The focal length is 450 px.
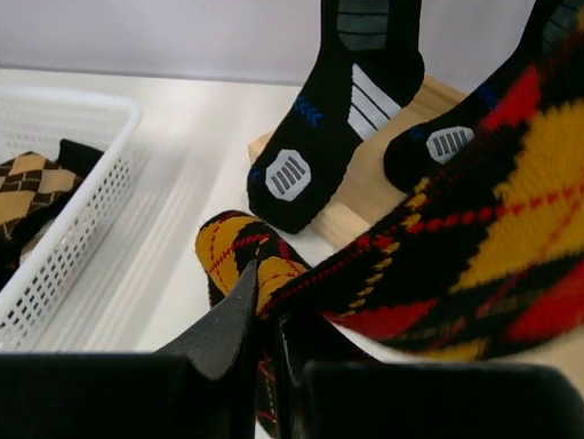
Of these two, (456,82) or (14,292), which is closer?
(14,292)

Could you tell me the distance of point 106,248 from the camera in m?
0.471

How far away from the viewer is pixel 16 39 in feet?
2.361

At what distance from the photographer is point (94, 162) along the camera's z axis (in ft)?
1.609

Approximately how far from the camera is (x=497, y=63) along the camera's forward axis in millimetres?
583

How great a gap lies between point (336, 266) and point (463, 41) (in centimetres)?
56.7

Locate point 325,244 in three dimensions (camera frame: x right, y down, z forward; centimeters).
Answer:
(3.3, 2.5, 45.8)

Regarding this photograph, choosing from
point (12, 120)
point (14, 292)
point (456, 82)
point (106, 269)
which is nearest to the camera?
point (14, 292)

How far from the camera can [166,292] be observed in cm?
43.1

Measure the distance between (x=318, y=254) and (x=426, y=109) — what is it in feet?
0.819

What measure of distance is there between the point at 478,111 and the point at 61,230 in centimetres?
41.6

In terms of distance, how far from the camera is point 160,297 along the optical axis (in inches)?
16.84

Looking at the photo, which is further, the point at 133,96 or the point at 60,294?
the point at 133,96

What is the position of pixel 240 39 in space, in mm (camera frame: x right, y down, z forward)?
(-74, -260, 637)

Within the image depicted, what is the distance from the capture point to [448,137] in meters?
0.476

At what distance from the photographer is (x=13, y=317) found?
34.3 centimetres

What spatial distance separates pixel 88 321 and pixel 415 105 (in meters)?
0.452

